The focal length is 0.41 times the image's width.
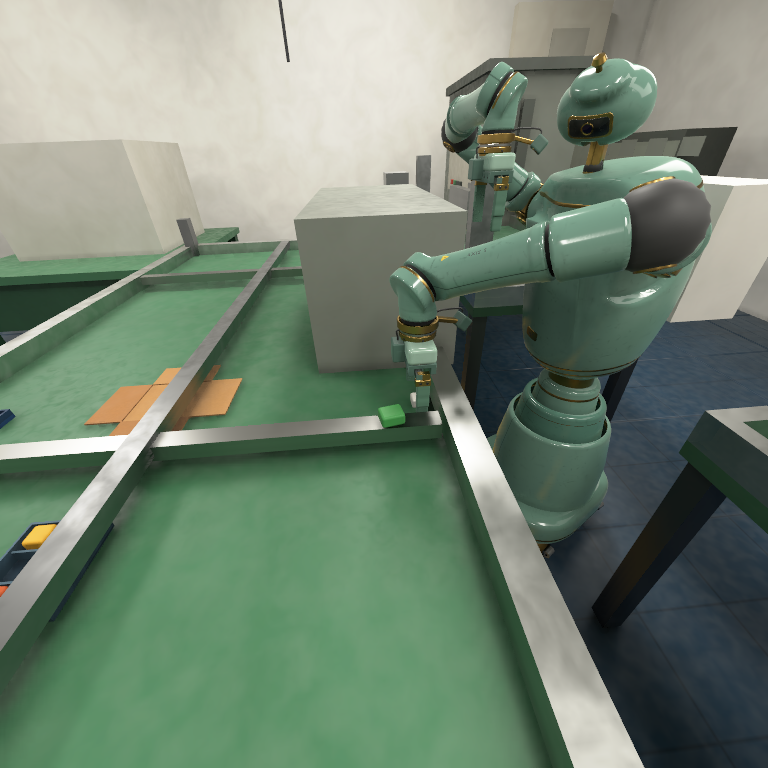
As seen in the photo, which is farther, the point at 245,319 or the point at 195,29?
the point at 195,29

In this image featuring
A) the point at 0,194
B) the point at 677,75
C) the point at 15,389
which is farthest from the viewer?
the point at 677,75

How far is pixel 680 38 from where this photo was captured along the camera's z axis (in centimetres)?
342.0

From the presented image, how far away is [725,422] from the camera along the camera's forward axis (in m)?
0.662

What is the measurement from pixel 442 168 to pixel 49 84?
14.451 feet

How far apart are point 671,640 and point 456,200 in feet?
8.527

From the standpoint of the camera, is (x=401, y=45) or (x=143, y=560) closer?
(x=143, y=560)

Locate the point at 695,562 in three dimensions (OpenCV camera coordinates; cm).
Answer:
(113.7, 65.1, 124.6)

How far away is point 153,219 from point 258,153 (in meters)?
1.956

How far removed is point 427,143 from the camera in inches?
165.85

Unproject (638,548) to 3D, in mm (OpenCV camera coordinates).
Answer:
(679, 439, 911)

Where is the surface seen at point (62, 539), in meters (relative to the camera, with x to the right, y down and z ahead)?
(-0.379, 0.183, 0.402)

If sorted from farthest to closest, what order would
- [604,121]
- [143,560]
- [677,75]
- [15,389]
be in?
[677,75]
[15,389]
[604,121]
[143,560]

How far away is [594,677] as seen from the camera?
0.951ft

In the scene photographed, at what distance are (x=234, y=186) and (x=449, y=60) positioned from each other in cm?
288.2

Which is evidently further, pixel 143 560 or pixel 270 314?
pixel 270 314

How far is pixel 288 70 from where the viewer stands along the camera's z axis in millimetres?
3741

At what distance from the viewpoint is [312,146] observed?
162.79 inches

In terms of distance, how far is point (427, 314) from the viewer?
1.747 feet

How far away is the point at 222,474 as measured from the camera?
0.555 meters

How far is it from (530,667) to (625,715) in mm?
1019

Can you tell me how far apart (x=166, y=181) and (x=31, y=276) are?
134.0 centimetres

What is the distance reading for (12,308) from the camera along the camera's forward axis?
273.3 centimetres
